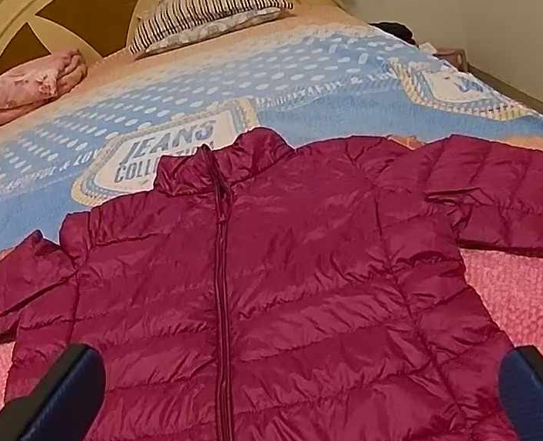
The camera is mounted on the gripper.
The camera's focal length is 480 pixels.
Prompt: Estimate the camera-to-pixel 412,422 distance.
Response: 25.6 cm

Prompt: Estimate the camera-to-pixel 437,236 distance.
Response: 36.6 cm

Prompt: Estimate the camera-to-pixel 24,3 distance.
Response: 166.5 cm

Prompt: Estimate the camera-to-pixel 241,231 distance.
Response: 47.6 cm

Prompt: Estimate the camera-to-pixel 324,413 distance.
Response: 27.9 cm

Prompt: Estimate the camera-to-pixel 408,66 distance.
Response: 83.9 cm

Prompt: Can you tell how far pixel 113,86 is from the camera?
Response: 133.7 cm

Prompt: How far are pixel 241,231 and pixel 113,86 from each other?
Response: 105.6 cm

